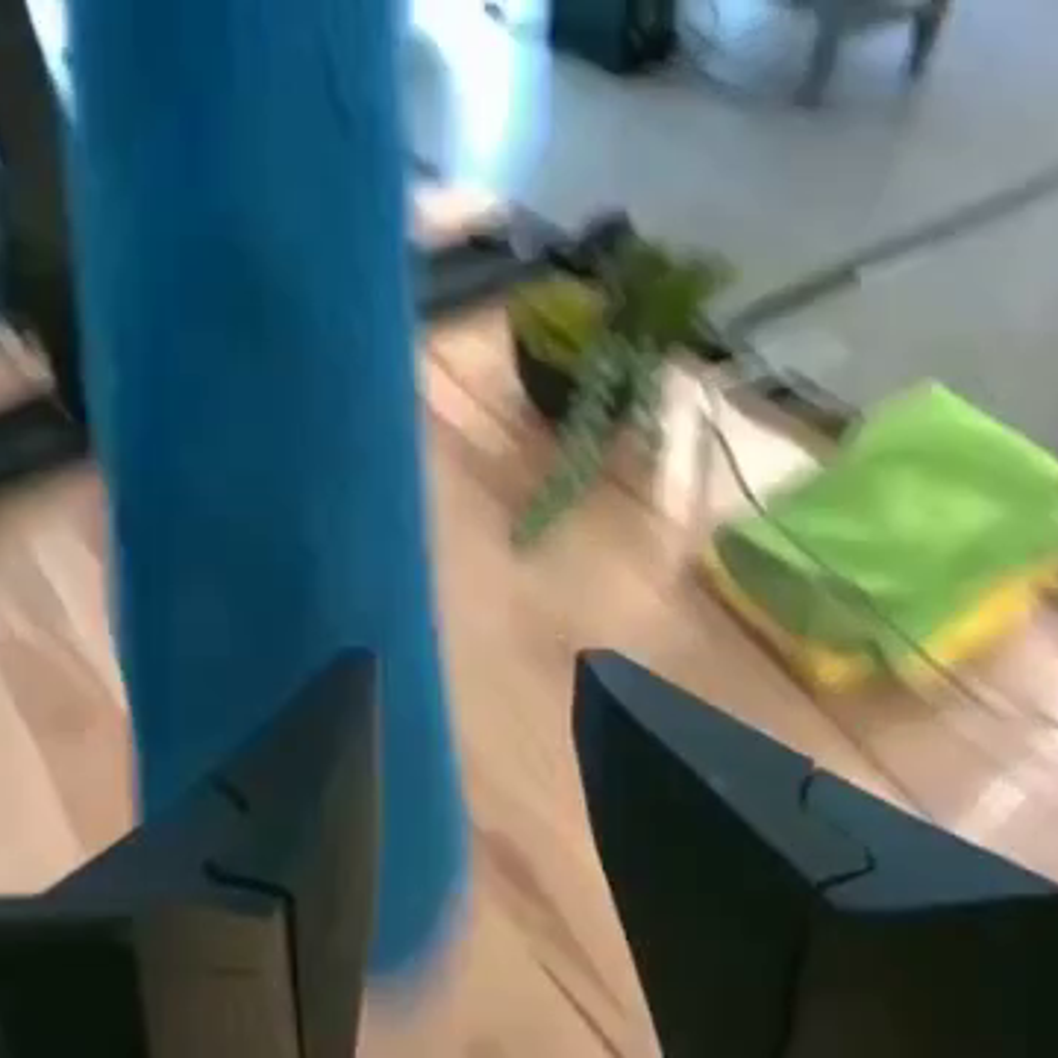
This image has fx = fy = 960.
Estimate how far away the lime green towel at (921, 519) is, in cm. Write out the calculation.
Actual size: about 15.2 cm
Endpoints: (783, 627), (1027, 438)
Size in the image = sqrt((1027 - 783)^2 + (627 - 438)^2) = 309 px
Depth = focal length * actual size / size in the image = 960 * 15.2 / 309 = 47.2 cm
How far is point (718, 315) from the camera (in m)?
2.327
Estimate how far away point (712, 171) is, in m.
2.887
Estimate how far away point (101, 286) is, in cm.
12.1
